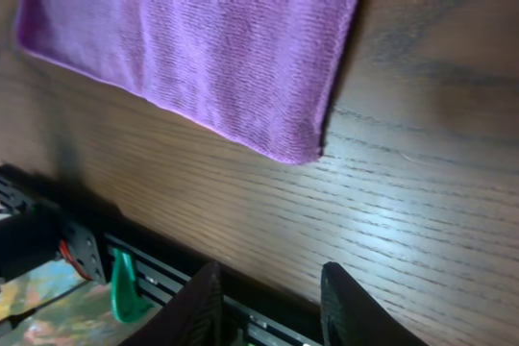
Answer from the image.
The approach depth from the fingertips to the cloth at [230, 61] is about 11cm.
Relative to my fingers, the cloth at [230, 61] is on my left.
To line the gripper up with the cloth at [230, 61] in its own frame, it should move 2cm to the left and 5cm up.
